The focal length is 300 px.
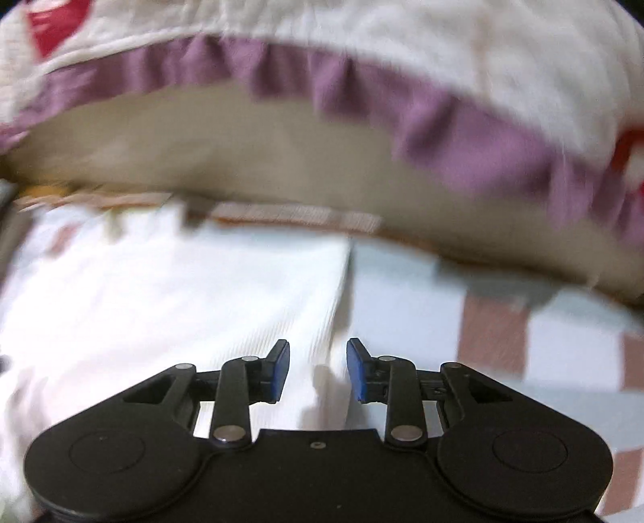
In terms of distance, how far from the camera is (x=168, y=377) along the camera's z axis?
3.34 inches

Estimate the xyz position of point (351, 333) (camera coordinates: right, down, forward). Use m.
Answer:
(0.026, 0.041, 0.227)

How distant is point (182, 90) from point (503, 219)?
29.5cm

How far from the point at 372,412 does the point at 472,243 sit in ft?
0.557

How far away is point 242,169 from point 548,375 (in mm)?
337

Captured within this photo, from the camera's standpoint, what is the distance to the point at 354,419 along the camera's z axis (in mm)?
193

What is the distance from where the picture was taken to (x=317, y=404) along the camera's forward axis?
0.199 meters

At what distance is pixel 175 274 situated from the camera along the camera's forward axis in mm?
271

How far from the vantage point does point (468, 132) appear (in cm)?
11.4

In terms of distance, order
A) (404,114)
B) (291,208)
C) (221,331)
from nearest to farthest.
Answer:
(404,114)
(221,331)
(291,208)

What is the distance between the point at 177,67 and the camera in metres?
0.163

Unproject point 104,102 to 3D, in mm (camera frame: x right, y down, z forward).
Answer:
(-247, -205, 237)

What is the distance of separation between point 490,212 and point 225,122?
0.778 ft

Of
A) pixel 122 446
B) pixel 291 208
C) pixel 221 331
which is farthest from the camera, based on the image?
pixel 291 208

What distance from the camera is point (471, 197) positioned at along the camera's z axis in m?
0.207

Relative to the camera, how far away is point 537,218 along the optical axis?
19.1 cm

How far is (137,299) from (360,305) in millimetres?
217

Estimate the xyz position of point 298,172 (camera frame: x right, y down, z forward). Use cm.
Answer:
(-1.7, -9.6, 25.7)

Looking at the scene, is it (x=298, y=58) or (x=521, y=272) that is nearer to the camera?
(x=298, y=58)

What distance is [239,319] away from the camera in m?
0.238

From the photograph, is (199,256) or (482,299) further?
(199,256)

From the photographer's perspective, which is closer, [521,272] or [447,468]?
[447,468]

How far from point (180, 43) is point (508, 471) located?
0.267m
